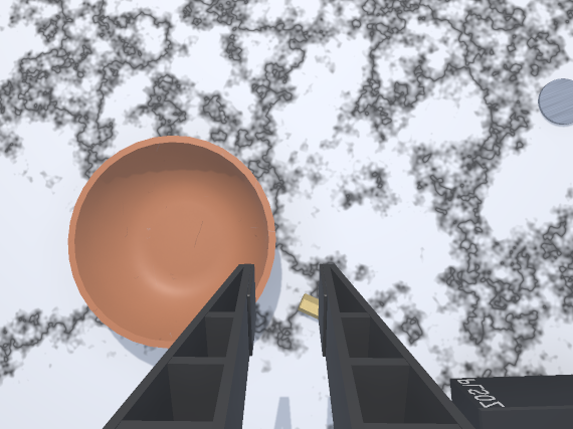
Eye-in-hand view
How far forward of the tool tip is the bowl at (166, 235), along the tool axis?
9.5cm
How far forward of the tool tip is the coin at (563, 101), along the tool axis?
11.6cm
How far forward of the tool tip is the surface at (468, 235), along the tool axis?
9.4cm
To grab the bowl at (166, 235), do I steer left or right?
Left
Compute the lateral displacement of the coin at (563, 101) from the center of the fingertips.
13.2cm to the right
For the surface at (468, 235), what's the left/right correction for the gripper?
8.7cm to the right
